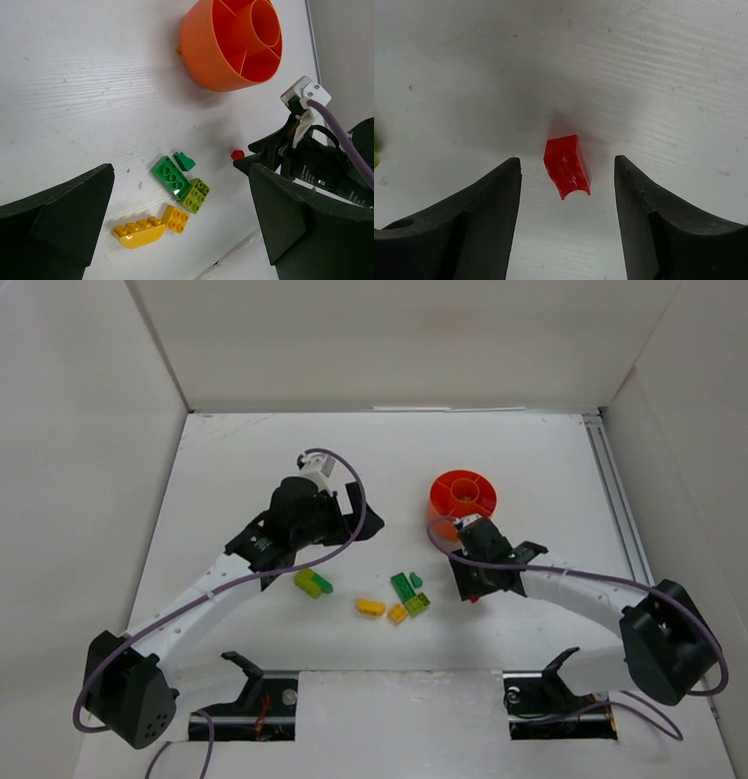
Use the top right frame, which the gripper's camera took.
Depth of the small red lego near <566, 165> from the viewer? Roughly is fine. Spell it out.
fifteen centimetres
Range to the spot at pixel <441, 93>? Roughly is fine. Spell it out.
fifteen centimetres
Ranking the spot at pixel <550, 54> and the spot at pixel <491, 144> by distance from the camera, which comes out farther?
the spot at pixel <491, 144>
